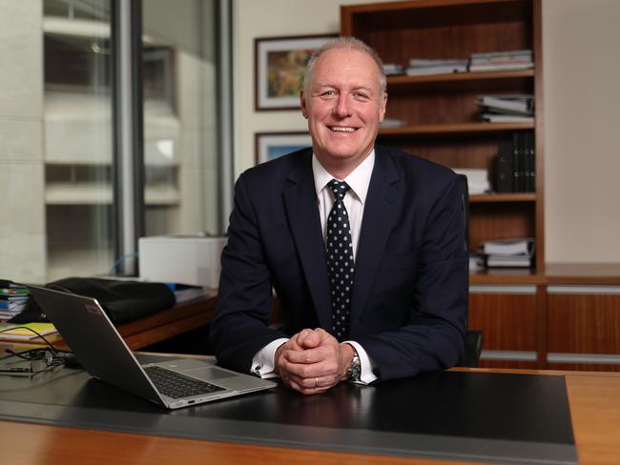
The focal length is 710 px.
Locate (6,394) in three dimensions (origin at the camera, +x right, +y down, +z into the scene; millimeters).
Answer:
(-582, 310, 1363)

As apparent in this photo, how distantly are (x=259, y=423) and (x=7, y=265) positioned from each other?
1.78 meters

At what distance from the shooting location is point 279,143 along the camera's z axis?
4238mm

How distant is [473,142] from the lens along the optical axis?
154 inches

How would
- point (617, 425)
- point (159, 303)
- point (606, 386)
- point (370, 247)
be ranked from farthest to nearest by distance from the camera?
point (159, 303) → point (370, 247) → point (606, 386) → point (617, 425)

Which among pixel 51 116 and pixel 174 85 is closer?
pixel 51 116

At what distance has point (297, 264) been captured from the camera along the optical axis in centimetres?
191

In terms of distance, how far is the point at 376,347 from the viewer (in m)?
1.51

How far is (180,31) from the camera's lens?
4.04m

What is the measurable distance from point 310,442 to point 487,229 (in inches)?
119

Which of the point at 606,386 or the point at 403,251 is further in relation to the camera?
the point at 403,251

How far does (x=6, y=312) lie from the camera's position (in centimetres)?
215

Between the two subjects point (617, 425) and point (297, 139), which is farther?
point (297, 139)

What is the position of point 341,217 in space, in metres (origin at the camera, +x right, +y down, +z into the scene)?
(0.08, -0.04, 1.89)

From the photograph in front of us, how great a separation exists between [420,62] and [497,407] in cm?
272

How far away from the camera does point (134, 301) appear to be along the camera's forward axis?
2.34m

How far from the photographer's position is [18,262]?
2652 millimetres

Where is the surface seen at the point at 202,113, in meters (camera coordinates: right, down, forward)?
(-0.65, -0.72, 4.33)

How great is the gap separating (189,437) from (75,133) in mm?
2212

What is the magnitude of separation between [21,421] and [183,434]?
0.99 ft

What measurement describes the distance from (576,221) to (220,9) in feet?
8.21

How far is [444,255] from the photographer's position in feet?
6.14

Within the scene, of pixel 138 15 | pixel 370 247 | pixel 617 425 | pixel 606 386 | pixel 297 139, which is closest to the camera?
pixel 617 425
